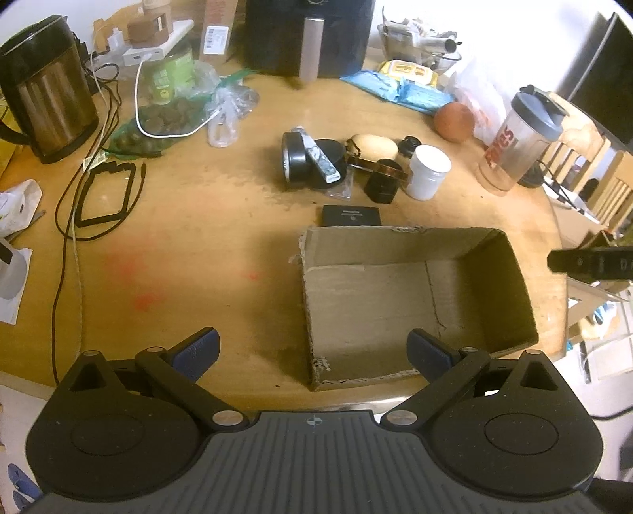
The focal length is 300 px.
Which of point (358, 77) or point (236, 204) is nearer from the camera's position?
point (236, 204)

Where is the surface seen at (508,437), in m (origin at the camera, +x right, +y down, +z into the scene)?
(0.043, 0.038, 0.045)

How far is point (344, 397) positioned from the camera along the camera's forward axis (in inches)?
10.30

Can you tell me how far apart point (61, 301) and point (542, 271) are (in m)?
0.684

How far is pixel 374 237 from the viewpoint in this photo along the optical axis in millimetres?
277

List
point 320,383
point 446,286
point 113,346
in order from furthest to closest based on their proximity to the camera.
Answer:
point 446,286, point 113,346, point 320,383

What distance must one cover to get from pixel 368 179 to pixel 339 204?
51 millimetres

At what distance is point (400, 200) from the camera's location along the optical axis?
38.5cm

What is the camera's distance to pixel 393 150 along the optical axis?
0.378m

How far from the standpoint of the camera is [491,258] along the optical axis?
0.303 meters

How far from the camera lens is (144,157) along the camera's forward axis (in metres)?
0.368

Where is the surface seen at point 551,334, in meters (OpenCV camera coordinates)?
(0.349, 0.104, 0.317)

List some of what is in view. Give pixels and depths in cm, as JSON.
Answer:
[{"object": "counter", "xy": [221, 221], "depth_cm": 33.6}]

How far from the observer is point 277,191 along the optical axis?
367 mm

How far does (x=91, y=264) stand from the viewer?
28.7 cm

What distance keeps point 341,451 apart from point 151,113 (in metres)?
0.468

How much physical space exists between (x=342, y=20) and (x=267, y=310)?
1.692 ft

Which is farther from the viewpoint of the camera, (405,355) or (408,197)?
(408,197)
